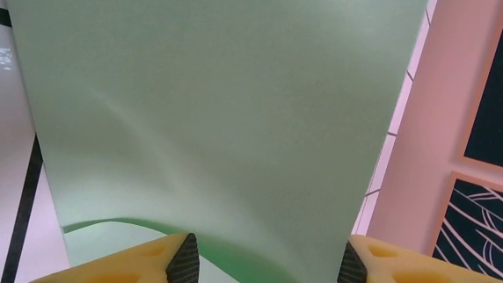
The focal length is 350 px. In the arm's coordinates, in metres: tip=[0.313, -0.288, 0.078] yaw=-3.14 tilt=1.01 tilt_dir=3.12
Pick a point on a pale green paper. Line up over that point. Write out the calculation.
Pale green paper: at (214, 57)
Going straight down, the gripper lands at: (267, 249)
Gap right in the image ≈ 0.003 m
Gap up in the image ≈ 0.050 m
Image right, in the arm's axes = (cos(yaw), sin(yaw)) = (cos(-3.14), sin(-3.14)) = (-1.000, -0.002)
Image up, in the arm's axes = (-sin(yaw), cos(yaw)) = (0.002, -1.000)
Move = gap right * image right + gap up * image up = 0.003 * (-1.000, -0.002) + 0.050 * (0.002, -1.000) = (-0.003, -0.050) m
Target = tip + move = (0.313, -0.288) + (-0.003, -0.050) = (0.310, -0.338) m
Distance to move = sqrt((-0.003)^2 + (-0.050)^2) = 0.050 m
Lined up to begin with (within 0.02 m)? 0.050 >= 0.02, so no
